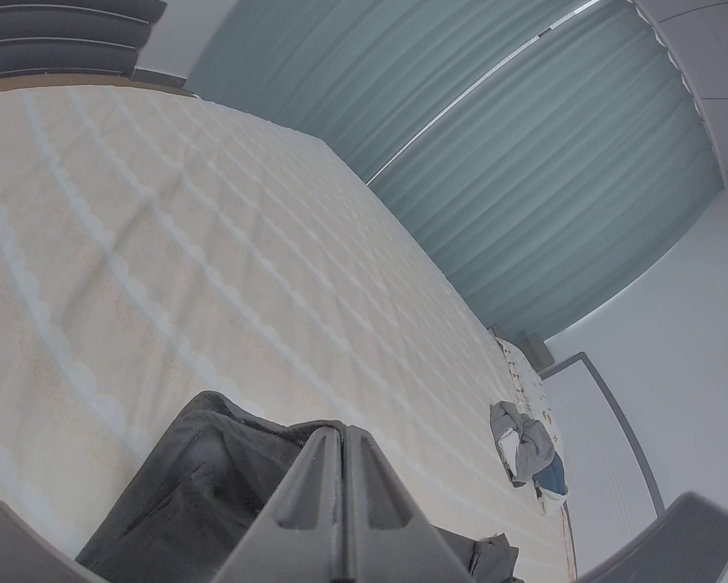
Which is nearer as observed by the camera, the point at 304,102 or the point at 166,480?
the point at 166,480

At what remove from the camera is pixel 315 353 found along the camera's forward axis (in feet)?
0.91

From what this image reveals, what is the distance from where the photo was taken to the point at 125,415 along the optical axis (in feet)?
0.35

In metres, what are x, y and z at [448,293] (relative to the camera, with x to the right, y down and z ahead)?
(0.378, 0.009, 1.099)

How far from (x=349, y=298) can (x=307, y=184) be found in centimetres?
34.9

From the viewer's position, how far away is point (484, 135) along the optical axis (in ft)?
4.05

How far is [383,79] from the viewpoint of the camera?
3.931ft

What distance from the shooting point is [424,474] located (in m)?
0.29

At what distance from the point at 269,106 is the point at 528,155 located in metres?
1.62

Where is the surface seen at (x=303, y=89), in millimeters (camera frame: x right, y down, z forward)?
(-345, -1263, 1285)

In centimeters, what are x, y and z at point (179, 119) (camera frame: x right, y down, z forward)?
(-32.9, -32.4, 33.3)

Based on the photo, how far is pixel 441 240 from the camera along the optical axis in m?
1.55

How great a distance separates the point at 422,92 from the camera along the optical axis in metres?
1.19

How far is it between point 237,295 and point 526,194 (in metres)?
1.65

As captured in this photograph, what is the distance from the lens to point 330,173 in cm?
83.2

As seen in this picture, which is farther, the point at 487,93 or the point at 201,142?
the point at 487,93

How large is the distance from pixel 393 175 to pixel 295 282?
4.370 ft

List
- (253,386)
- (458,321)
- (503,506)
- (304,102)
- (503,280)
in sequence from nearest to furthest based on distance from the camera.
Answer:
(253,386)
(503,506)
(458,321)
(304,102)
(503,280)

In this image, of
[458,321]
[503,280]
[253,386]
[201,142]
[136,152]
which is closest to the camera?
[253,386]

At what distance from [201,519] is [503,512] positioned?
58.4cm

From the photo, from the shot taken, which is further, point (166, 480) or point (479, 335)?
point (479, 335)

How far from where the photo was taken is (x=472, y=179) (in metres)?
1.36

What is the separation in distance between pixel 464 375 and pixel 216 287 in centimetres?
61.4
